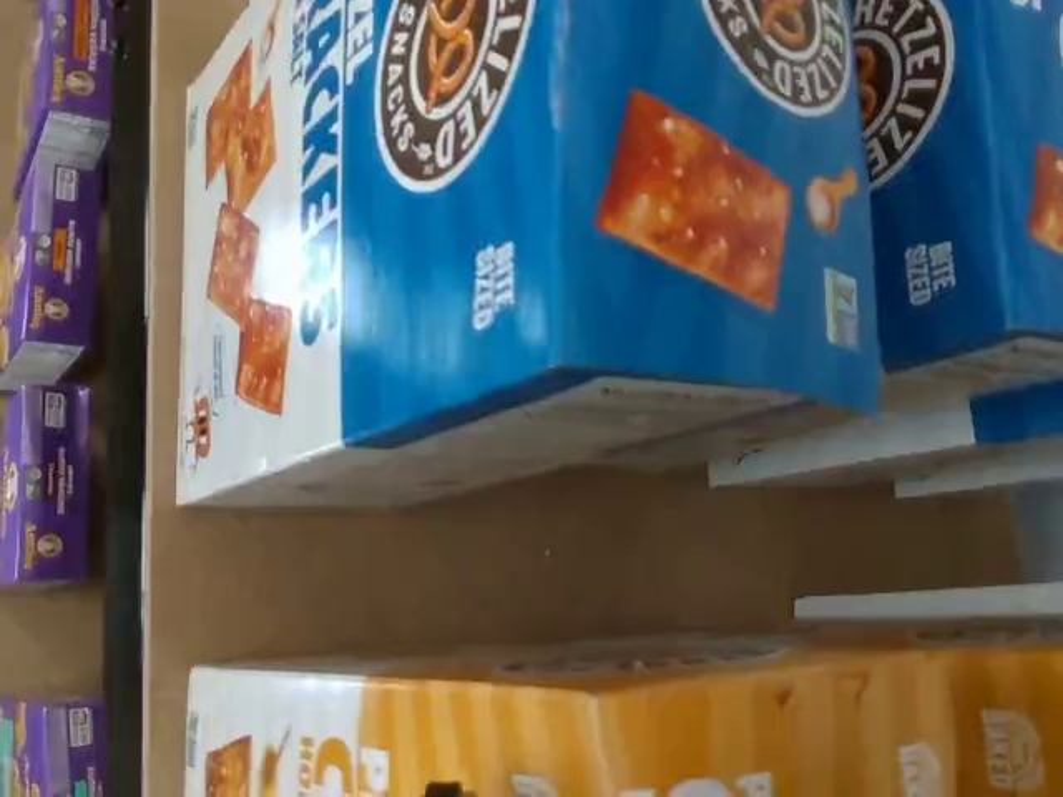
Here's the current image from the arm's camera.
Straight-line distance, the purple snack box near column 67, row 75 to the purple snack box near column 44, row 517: 13.2 inches.
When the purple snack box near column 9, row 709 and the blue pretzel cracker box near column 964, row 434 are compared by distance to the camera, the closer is the blue pretzel cracker box.
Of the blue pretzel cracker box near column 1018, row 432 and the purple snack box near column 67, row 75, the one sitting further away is the purple snack box.
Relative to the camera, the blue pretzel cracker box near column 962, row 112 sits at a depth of 8.8 inches.
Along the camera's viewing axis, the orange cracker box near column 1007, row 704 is 8.3 inches out.
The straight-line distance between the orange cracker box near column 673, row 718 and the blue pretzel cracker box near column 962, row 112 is 6.3 inches.
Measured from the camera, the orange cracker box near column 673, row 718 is 5.3 inches away.
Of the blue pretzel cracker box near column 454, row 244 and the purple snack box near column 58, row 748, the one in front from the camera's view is the blue pretzel cracker box.
